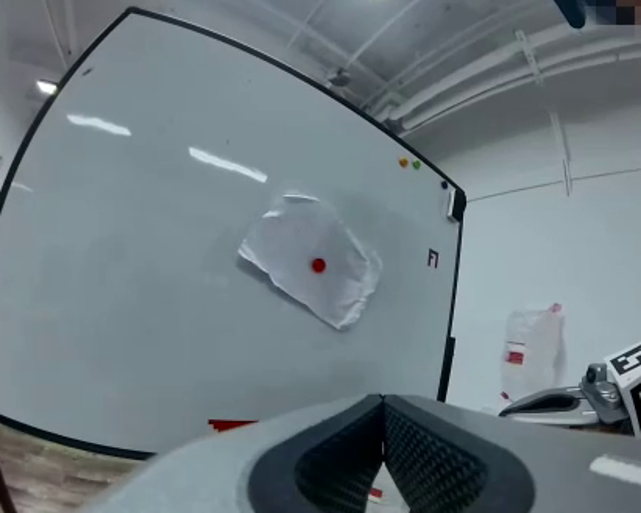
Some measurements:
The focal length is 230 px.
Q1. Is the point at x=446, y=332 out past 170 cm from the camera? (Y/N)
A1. N

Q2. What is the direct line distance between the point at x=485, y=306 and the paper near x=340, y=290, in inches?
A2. 46.8 in

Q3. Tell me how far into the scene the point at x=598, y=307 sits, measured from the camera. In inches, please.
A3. 24.3 in

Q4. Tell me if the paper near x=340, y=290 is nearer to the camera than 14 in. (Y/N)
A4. N

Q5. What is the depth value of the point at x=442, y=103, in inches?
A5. 60.2 in

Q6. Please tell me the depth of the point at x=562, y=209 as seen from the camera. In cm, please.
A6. 91.1 cm

